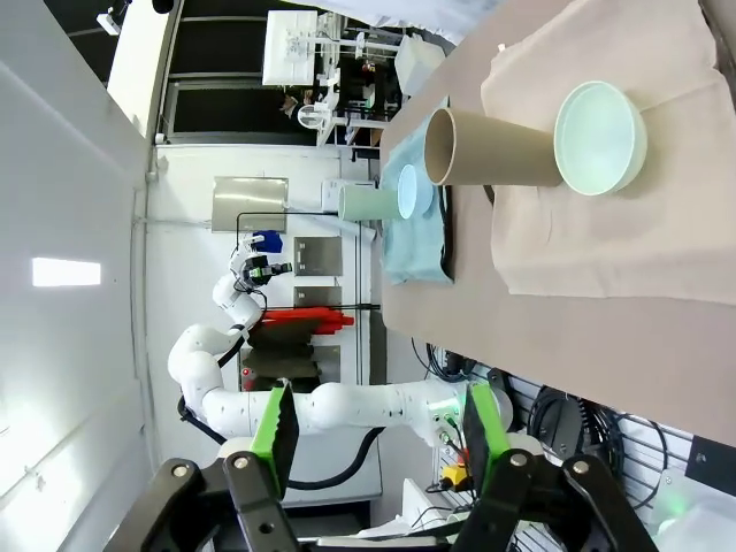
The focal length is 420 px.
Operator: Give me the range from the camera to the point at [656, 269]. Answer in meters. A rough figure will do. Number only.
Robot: 0.3
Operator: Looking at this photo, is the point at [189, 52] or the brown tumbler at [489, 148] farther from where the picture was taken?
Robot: point at [189, 52]
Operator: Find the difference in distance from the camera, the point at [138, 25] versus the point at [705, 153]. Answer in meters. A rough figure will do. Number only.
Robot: 3.3
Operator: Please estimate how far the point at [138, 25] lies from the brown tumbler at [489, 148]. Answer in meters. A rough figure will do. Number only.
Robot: 5.1
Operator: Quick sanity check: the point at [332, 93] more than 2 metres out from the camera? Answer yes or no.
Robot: Yes.
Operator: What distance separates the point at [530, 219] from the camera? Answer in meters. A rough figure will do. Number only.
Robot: 0.5
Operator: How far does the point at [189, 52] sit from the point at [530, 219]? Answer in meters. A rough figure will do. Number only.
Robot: 5.2
